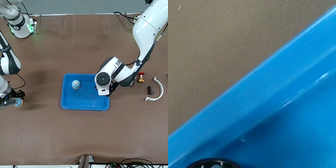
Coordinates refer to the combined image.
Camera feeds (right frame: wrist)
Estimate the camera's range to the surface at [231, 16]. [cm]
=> 14.7 cm
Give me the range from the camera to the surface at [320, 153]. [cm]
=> 14.4 cm
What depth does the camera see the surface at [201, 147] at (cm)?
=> 13.1 cm
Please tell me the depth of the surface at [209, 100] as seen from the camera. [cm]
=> 15.8 cm
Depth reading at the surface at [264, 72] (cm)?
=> 11.4 cm
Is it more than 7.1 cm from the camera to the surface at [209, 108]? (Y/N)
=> Y
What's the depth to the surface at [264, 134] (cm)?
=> 14.9 cm
